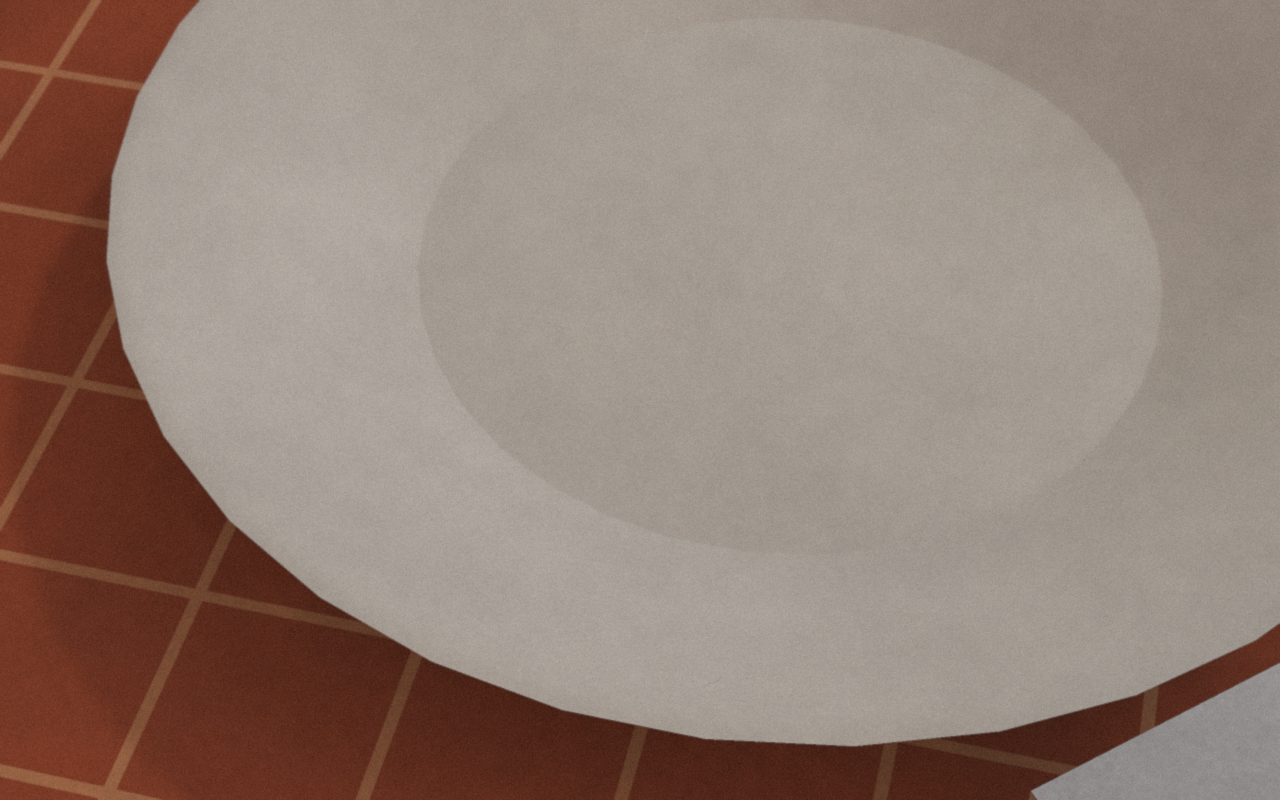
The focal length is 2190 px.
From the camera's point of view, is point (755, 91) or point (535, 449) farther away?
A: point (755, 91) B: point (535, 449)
A
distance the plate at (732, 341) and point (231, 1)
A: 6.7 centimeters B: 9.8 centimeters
B
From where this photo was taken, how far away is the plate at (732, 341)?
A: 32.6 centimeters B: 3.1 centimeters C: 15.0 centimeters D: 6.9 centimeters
A
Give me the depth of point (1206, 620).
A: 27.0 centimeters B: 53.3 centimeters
A
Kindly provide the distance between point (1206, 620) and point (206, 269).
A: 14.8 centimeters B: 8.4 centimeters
A
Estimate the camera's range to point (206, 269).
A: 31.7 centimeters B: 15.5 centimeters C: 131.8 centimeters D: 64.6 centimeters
A
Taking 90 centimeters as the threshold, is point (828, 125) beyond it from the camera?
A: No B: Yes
A
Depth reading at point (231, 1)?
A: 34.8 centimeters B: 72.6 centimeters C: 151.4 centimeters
A
